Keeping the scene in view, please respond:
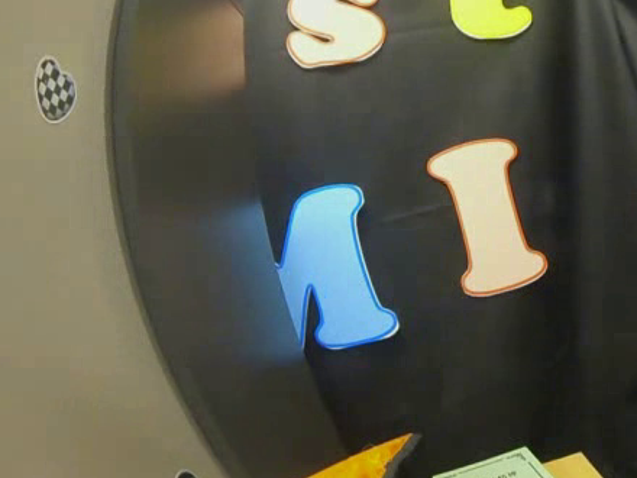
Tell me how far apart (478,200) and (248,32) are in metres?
0.570

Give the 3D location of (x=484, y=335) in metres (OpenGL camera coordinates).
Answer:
(0.287, -0.197, -0.765)

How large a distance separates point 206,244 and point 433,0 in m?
0.709

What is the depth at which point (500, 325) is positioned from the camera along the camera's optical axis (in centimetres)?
76.3

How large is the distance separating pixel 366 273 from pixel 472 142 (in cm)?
32.0

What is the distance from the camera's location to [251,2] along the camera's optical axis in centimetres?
80.5

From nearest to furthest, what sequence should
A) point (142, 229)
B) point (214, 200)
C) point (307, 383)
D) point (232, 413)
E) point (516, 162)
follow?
point (142, 229) < point (232, 413) < point (214, 200) < point (307, 383) < point (516, 162)

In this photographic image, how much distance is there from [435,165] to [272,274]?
0.366m

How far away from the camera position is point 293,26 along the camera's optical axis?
799 mm

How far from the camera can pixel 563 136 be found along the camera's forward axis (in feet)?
2.447

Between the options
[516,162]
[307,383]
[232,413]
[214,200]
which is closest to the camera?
[232,413]

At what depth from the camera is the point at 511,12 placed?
77.3 cm

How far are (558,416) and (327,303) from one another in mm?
519

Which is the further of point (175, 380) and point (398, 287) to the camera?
point (398, 287)

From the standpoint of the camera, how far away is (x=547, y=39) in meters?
0.755

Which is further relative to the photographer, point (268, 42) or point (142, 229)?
point (268, 42)

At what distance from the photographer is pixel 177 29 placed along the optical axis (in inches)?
15.27

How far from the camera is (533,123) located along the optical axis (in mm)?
759

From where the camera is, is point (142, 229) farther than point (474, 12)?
No

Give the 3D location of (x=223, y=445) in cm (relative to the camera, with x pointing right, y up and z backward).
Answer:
(-9.3, -17.5, -33.4)

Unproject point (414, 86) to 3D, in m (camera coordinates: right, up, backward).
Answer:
(0.155, 0.313, -0.788)

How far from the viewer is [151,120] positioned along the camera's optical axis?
0.345 metres

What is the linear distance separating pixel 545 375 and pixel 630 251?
317 millimetres
